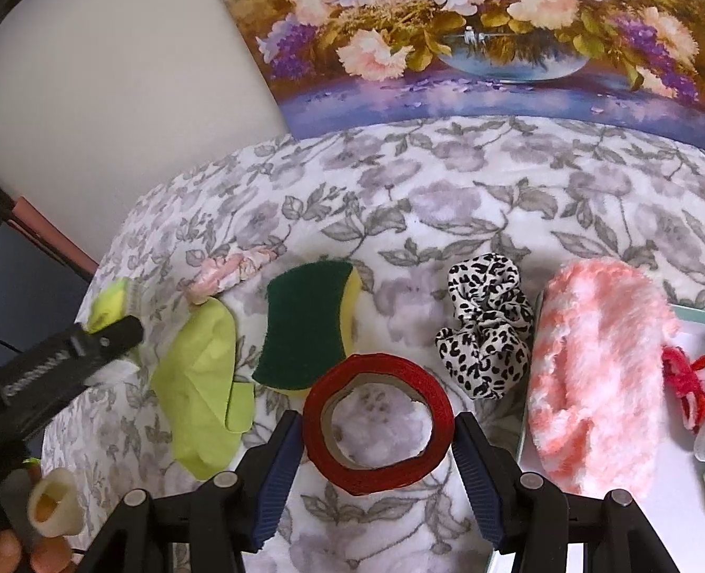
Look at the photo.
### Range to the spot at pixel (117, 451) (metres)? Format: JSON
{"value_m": 0.278}

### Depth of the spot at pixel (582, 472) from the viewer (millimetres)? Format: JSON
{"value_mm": 99}

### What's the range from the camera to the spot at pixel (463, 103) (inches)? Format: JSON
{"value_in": 12.8}

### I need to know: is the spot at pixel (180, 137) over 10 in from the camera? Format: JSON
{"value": true}

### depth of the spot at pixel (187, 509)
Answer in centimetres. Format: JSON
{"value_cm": 6.0}

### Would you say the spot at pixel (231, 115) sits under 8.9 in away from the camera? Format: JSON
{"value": false}

